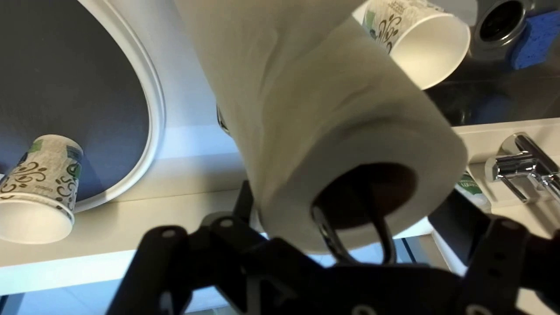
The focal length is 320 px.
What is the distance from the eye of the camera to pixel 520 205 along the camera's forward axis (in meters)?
0.650

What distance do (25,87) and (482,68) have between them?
833mm

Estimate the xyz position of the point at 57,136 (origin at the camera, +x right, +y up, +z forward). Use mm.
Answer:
(-305, 31, 436)

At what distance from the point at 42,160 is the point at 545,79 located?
3.334ft

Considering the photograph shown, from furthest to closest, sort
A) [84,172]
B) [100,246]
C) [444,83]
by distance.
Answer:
[444,83] → [100,246] → [84,172]

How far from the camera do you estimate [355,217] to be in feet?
0.461

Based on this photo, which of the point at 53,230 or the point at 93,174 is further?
the point at 93,174

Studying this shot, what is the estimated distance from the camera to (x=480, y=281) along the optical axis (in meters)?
0.080

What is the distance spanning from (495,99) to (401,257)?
0.449 m

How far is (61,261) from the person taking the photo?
519mm

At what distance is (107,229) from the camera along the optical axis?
1.818 feet

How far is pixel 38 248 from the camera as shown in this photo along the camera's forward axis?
522 millimetres

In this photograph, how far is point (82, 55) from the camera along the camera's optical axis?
0.365 meters

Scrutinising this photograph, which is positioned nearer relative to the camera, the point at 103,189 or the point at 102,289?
the point at 103,189

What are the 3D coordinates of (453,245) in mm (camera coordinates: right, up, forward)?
(73, -37, 138)

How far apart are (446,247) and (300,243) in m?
0.612

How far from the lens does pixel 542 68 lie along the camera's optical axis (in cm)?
74.5
